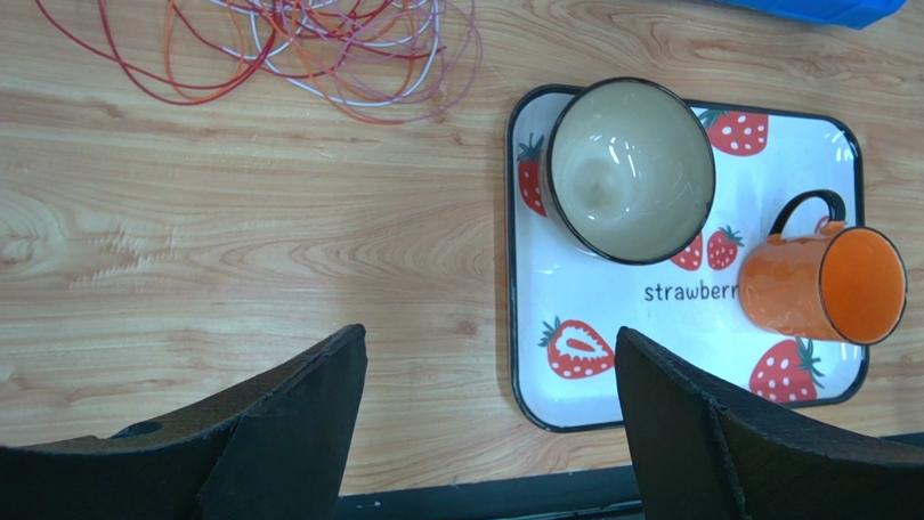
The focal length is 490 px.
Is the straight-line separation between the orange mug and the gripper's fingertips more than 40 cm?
No.
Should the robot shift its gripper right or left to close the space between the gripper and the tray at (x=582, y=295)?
Right.
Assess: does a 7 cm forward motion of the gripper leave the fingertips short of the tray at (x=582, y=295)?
Yes.
